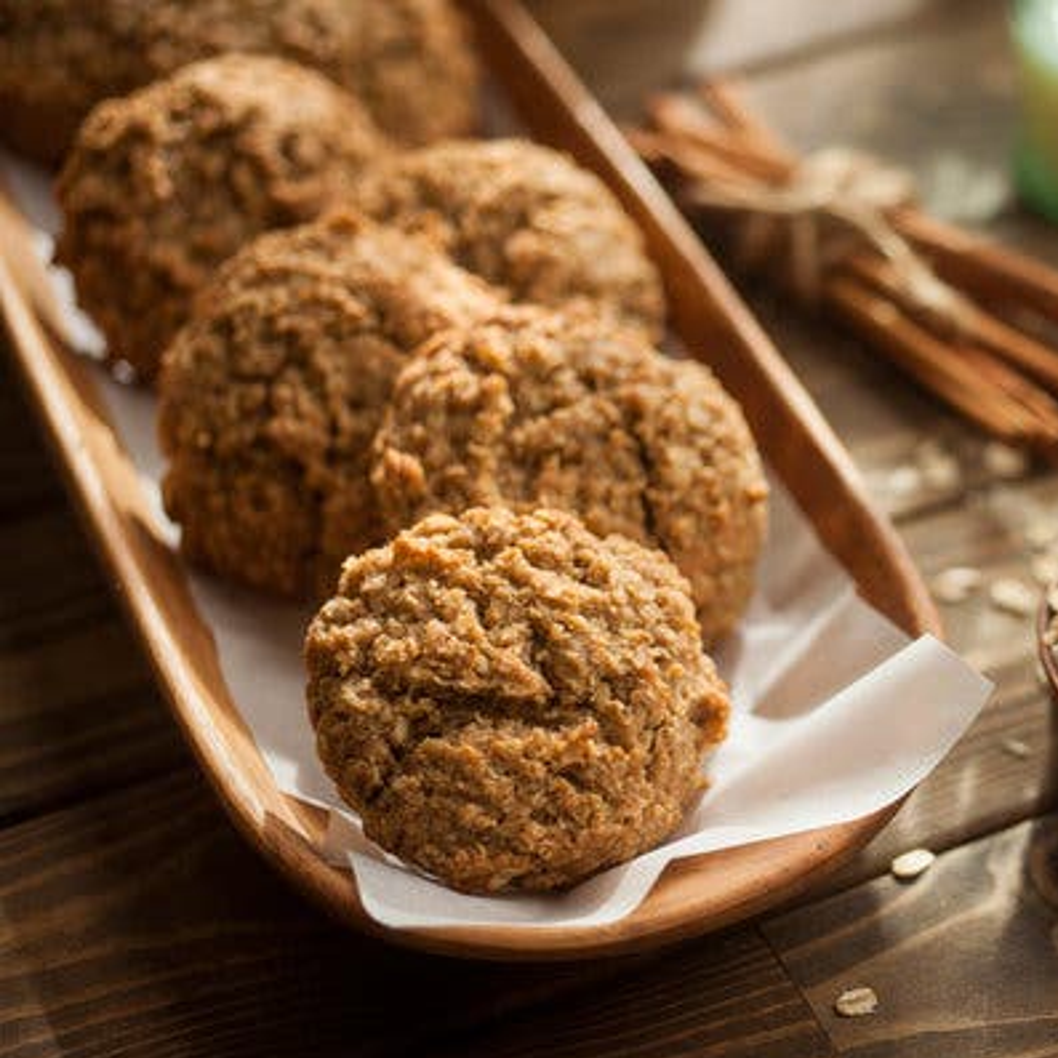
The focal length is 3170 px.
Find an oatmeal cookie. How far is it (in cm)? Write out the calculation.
Location: (510, 696)
Edges: (307, 654), (718, 739)
Size in pixels = √((718 − 307)² + (739 − 654)²) = 420 px
Physical size ≈ 6.3 cm
Distance = focal length × physical size / size in pixels = 3170 × 6.3 / 420 = 47.5 cm
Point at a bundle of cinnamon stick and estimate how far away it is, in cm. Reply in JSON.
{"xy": [918, 281], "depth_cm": 61.6}
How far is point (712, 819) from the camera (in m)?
0.497
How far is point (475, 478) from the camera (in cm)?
50.3
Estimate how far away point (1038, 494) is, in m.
0.590
